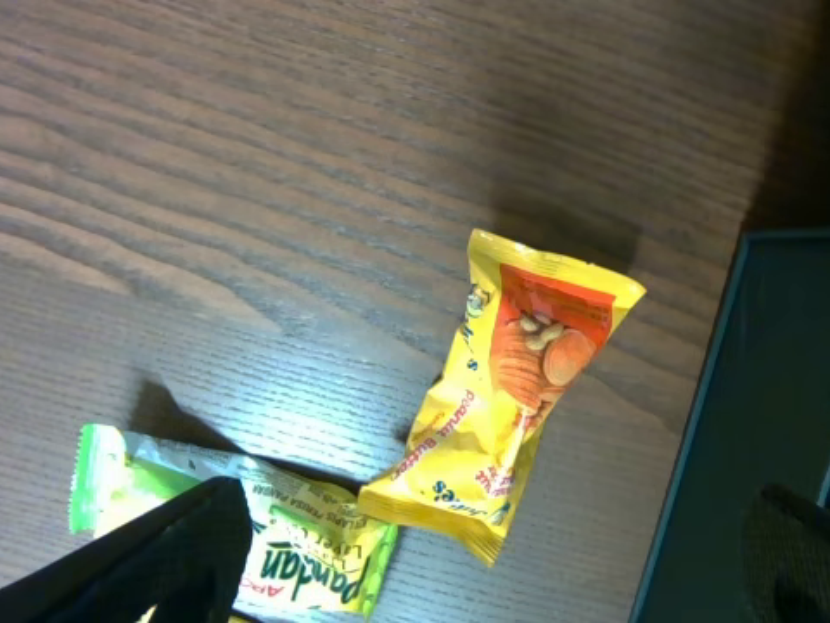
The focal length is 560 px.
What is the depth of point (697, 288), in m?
0.229
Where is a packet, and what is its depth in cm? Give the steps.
Pixel: (547, 308)
Edges: (442, 532), (560, 257)
Apparent size = √((560 - 442)² + (532 - 257)²) = 299 px
Real size ≈ 11.0 cm
Distance from the camera = focal length · real size / apparent size = 560 · 11.0 / 299 = 20.6 cm
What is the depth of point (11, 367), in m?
0.220
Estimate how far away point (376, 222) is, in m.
0.220
